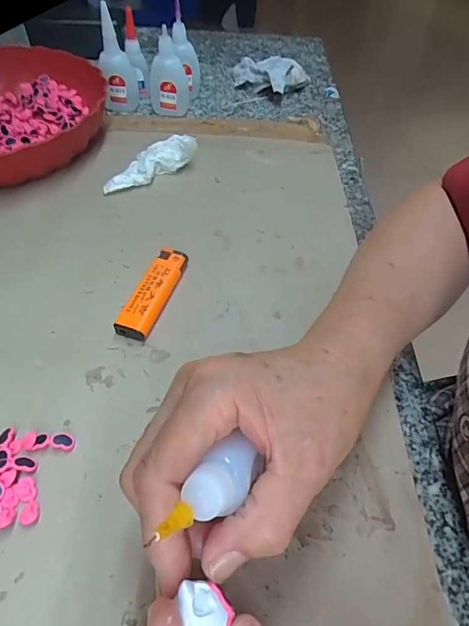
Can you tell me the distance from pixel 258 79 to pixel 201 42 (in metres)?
0.212

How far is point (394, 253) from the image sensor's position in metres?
0.268

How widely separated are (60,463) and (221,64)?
61.4 centimetres

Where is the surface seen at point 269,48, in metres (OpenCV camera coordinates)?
(0.059, -0.441, 0.683)

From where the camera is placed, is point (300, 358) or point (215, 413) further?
point (300, 358)

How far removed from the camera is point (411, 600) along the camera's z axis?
0.633 feet

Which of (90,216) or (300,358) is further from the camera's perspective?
(90,216)

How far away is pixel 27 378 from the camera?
0.263 meters

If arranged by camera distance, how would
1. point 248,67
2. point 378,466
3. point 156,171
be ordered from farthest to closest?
point 248,67 → point 156,171 → point 378,466

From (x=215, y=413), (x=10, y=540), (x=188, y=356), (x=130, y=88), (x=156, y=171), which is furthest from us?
(x=130, y=88)

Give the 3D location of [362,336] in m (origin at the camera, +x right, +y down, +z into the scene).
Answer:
(0.064, 0.012, 0.202)

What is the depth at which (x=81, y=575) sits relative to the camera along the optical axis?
19.2 centimetres

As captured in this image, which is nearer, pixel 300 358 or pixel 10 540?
pixel 300 358

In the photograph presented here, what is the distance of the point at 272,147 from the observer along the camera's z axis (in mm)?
452

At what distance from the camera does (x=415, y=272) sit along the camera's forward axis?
0.827 ft

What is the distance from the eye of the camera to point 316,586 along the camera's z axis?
7.66 inches

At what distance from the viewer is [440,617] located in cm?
19.0

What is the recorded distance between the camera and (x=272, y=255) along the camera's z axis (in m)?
0.340

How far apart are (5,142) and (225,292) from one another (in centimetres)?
28.0

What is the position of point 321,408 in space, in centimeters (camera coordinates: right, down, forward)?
(3.5, 3.9, 16.5)

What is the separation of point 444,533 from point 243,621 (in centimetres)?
14.1

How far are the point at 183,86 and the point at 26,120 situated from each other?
0.190 meters

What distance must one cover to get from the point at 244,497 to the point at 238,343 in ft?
0.469
